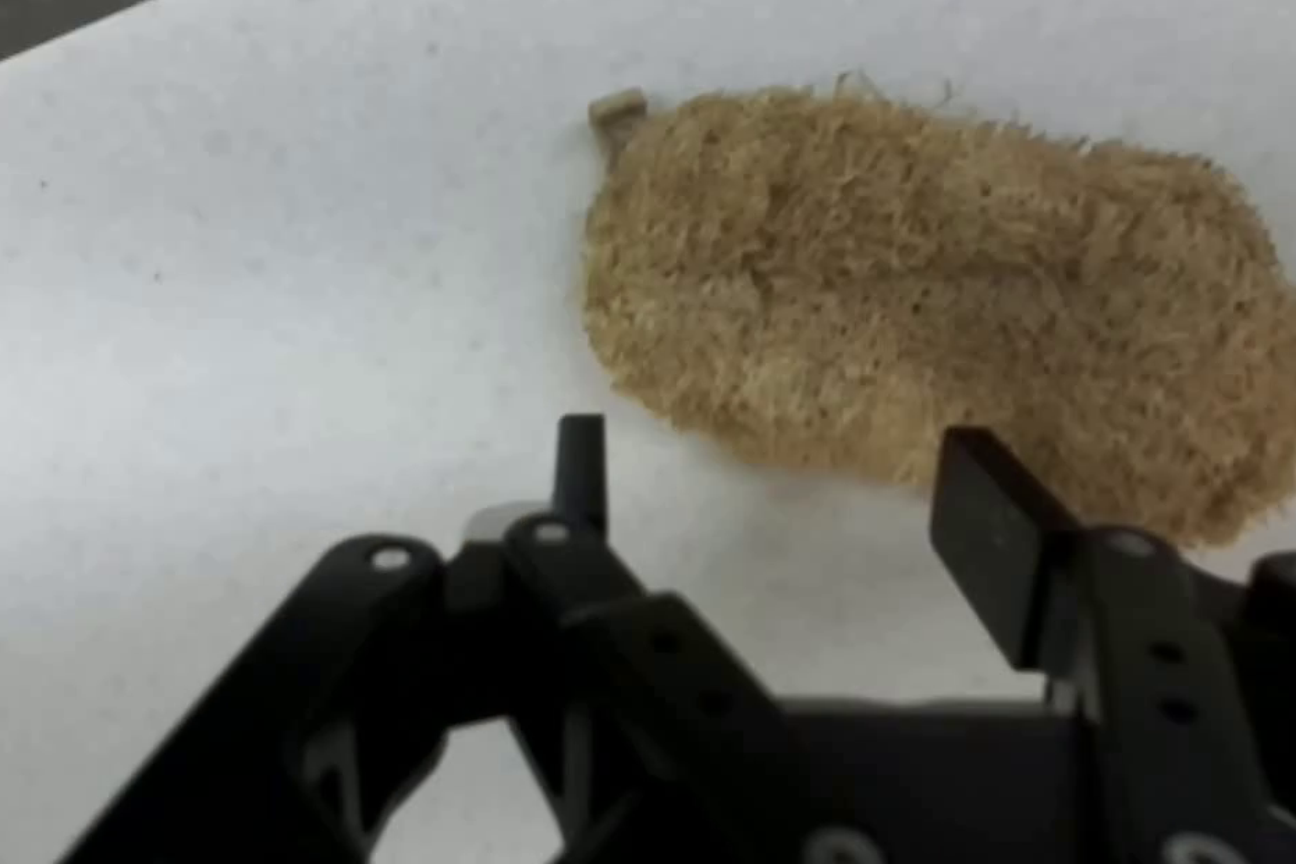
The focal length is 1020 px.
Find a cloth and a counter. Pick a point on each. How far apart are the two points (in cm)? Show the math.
Cloth: pixel (922, 294), depth ≈ 18.0 cm
Counter: pixel (254, 238), depth ≈ 20.8 cm
Gap in the image plane ≈ 12.8 cm
Depth gap = 20.8 − 18.0 = 2.8 cm
Total distance = √(gap in the image plane² + depth gap²) = √(12.8² + 2.8²) = 13.1 cm
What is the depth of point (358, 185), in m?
0.199
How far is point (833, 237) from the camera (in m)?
0.181
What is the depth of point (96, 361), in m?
0.227
